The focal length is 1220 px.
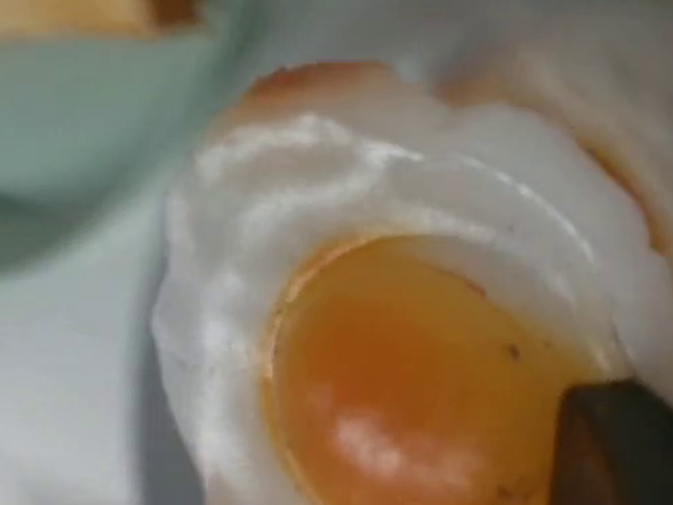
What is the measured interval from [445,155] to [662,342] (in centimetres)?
2.5

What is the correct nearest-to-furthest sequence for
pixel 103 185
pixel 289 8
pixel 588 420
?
pixel 588 420 → pixel 289 8 → pixel 103 185

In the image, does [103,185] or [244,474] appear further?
[103,185]

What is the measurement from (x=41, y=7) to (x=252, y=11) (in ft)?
0.136

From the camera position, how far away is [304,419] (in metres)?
0.121

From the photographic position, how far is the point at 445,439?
114mm

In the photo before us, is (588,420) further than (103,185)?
No

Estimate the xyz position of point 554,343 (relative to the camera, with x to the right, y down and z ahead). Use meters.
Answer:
(0.019, 0.008, 0.113)

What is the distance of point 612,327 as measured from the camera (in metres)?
0.112

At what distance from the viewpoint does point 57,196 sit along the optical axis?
263 millimetres

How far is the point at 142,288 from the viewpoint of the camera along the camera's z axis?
25.7 centimetres

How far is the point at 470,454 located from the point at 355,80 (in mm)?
38

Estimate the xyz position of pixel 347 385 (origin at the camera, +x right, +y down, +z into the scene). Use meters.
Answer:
(0.001, 0.013, 0.118)

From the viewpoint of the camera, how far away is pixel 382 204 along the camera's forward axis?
0.121 meters

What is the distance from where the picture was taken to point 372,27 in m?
0.200

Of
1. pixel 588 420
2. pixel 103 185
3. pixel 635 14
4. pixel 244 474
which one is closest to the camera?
pixel 588 420

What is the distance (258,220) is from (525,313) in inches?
1.16

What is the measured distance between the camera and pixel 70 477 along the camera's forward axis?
0.279m

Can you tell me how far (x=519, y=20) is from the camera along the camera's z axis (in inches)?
7.59

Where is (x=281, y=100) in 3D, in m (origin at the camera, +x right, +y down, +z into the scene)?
(-0.006, -0.015, 0.123)

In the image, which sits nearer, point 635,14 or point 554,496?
point 554,496

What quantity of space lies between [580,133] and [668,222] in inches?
0.72

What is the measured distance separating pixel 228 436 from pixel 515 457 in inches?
1.32
